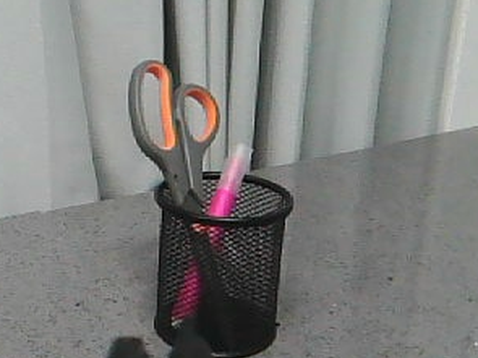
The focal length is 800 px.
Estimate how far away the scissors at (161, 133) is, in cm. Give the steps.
Physical size ≈ 5.3 cm
Edges: (133, 129), (209, 142)
Size in pixels = √((209 - 133)² + (142 - 129)²) = 77 px
Depth = focal length · physical size / size in pixels = 800 · 5.3 / 77 = 55.1 cm
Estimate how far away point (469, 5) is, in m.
0.97
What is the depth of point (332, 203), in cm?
76.2
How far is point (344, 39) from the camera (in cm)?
89.9
